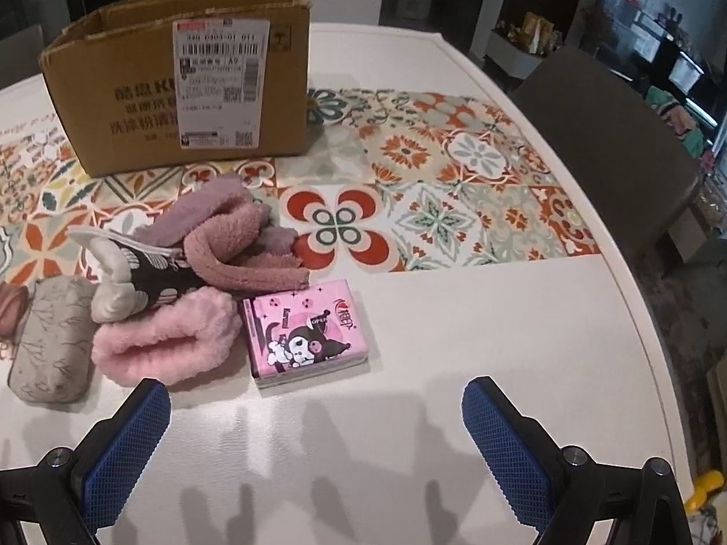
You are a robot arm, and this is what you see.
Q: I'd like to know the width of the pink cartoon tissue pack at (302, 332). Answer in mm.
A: Just about 68 mm.
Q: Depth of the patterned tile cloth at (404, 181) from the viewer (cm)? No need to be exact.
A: Estimated at 32 cm.
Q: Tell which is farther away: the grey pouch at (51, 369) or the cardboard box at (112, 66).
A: The cardboard box is deeper.
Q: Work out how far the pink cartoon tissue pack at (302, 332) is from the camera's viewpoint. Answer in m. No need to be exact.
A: Looks like 0.21 m.
